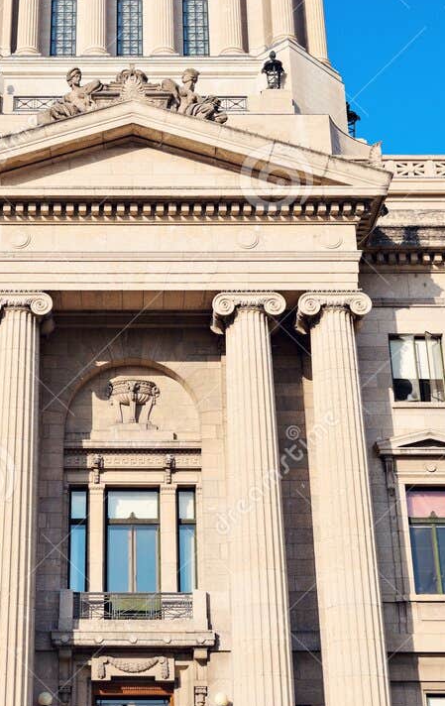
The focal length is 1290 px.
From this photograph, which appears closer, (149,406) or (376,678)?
(376,678)

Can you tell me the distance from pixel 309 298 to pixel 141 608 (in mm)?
9033

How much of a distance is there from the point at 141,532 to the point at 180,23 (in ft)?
67.4

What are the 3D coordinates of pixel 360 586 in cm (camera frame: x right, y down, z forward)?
(322, 548, 3072)

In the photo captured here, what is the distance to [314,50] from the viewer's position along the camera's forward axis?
1825 inches

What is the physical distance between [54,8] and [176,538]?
22.2 metres

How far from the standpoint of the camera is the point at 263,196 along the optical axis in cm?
3384

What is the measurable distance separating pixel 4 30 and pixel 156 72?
5.81 m

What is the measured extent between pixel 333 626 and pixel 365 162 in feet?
39.7

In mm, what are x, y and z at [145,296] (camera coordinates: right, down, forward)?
(-2036, -1473, 33970)

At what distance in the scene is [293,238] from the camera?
112 ft

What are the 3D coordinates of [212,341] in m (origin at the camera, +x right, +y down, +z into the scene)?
(-0.29, -0.32, 36.23)

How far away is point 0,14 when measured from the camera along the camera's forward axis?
149ft

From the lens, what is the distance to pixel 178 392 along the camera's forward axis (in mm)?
36041

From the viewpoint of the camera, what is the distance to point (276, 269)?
3375cm

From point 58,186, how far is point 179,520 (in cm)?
940

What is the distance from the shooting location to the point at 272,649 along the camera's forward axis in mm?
29896

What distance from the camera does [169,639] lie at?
1287 inches

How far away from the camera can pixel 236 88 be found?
43.8 meters
